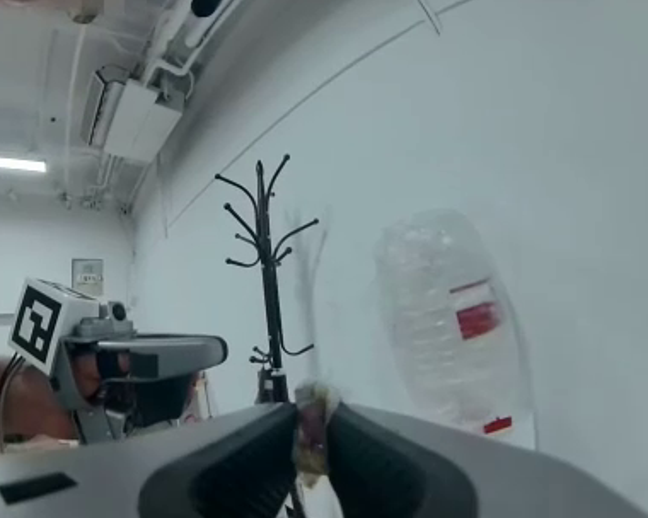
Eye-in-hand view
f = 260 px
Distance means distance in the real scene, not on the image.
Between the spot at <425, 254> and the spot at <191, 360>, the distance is 44.1 centimetres.
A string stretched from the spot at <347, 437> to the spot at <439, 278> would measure 44.3 centimetres.
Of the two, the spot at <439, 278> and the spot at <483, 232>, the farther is the spot at <483, 232>.
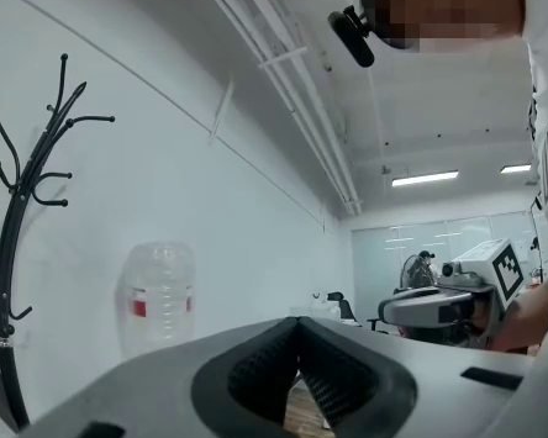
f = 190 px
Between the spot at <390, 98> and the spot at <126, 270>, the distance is 345.7 centimetres.
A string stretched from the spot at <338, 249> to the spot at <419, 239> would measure 175.8 centimetres.
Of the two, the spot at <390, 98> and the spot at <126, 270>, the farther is the spot at <390, 98>.
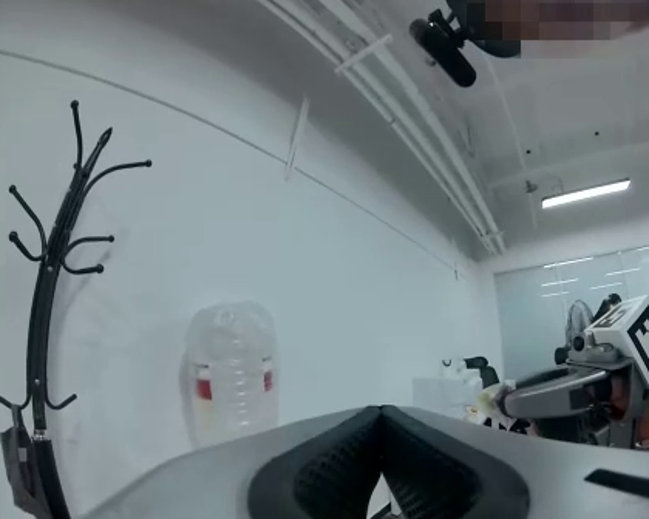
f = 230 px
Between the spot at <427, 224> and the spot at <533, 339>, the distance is 247.8 centimetres.
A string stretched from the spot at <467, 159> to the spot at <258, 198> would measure 218.3 centimetres.
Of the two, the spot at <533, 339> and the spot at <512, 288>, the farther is the spot at <512, 288>.
